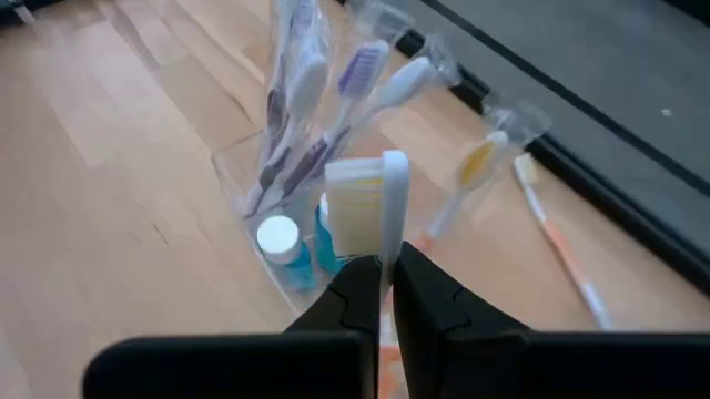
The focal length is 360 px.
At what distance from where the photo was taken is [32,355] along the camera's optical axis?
0.794ft

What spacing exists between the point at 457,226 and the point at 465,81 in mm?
170

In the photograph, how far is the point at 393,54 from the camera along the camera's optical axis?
41.5cm

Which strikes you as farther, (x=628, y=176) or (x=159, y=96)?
(x=628, y=176)

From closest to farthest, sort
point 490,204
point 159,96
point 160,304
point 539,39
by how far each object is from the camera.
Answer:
point 160,304 → point 490,204 → point 159,96 → point 539,39

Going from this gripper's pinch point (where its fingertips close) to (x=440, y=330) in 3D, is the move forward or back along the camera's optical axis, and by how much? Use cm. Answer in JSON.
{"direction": "back", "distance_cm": 4.8}

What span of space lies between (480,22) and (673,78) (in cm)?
96.6

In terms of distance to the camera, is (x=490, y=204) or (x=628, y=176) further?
(x=628, y=176)

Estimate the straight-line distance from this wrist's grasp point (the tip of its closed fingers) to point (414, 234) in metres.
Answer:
0.202

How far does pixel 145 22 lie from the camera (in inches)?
16.19

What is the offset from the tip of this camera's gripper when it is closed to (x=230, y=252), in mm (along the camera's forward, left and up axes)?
(178, 109, -26)

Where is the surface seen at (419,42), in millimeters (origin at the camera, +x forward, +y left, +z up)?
(411, -76, 177)

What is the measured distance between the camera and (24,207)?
0.292 m

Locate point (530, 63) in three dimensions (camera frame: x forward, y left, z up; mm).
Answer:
(1714, -850, 639)

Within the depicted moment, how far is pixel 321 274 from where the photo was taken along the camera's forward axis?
0.279 m

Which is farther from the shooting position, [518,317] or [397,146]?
[397,146]

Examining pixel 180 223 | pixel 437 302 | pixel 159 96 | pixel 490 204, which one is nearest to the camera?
pixel 437 302

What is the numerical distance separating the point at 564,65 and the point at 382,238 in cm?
202.9

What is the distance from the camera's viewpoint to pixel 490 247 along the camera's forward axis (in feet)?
1.000

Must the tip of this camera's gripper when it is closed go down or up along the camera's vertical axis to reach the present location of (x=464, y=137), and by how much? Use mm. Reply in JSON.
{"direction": "up", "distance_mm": 78}

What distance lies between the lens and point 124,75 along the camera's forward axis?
37.0cm

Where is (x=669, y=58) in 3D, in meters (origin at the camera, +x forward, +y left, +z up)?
(1.814, -1.605, 0.704)

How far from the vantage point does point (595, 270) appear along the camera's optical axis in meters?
0.300

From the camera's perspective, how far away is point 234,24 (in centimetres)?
42.0

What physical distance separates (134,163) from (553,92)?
5.816 feet

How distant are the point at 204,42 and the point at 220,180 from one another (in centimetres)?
18.6

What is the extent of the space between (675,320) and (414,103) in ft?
0.953
